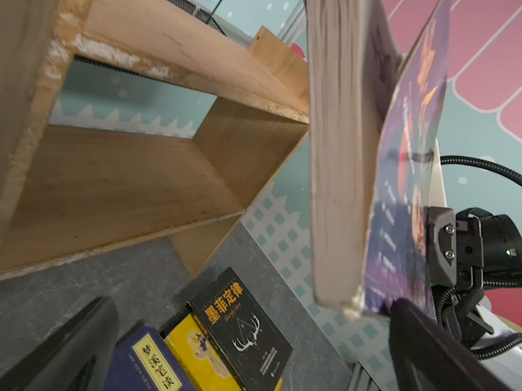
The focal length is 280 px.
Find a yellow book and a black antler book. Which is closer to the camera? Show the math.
Yellow book: at (196, 354), depth ≈ 47.6 cm
Black antler book: at (229, 315), depth ≈ 55.4 cm
Depths: 47.6 < 55.4
Closer: yellow book
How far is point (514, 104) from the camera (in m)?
0.57
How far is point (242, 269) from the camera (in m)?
0.74
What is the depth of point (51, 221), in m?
0.29
